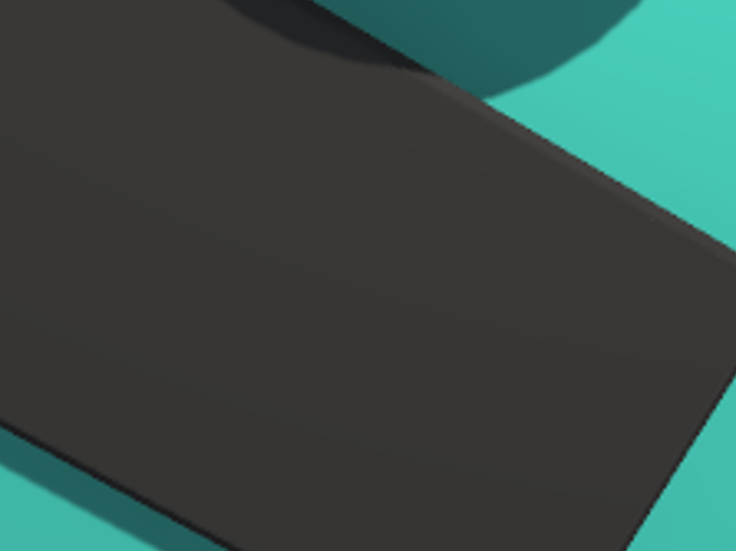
**What's the range from the camera to the phone seen at (179, 226)?**
265mm

**What's the range from the camera to point (242, 123)?**
263mm

**What's the range from the camera to point (635, 522)?**
279mm

**What's the range from the camera to point (457, 61)?**
272mm

**What's the range from the camera to point (368, 186)?**
266mm

**What's the range from the camera to point (552, 113)?**
275mm

**Could you estimate how far point (120, 226) is from the camera?**
264mm

**Calculate the distance from point (457, 61) to the phone seen at (179, 226).**
46mm

